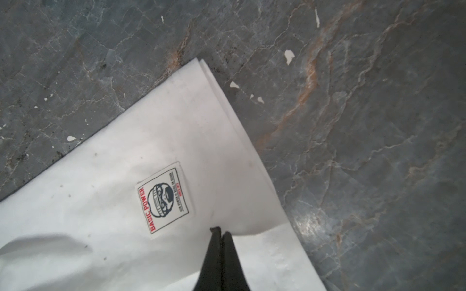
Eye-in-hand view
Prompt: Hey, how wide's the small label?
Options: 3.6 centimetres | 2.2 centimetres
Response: 3.6 centimetres

